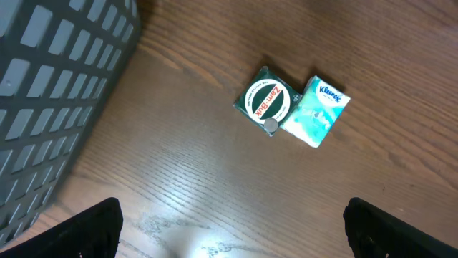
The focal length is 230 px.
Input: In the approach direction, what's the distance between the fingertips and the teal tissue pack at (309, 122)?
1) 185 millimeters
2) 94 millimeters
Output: 1
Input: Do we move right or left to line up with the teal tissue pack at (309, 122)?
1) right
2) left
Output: 1
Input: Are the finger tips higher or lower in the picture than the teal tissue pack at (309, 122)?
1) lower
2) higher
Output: 1
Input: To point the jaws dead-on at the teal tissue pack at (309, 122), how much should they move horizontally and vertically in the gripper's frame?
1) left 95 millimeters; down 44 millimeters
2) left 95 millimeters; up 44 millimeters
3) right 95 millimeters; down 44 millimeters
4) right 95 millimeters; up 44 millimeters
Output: 3
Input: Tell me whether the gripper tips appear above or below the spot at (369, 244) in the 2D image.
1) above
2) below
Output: 1
